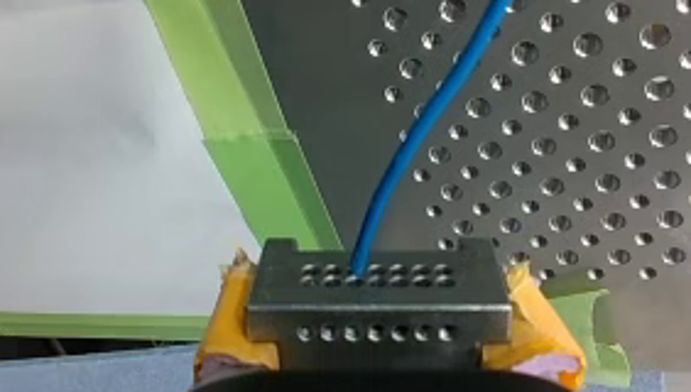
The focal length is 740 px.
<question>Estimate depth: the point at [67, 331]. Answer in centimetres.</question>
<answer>~49.5 centimetres</answer>
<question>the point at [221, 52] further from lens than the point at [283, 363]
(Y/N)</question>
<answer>Y</answer>
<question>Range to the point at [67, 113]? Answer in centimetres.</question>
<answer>~34.1 centimetres</answer>
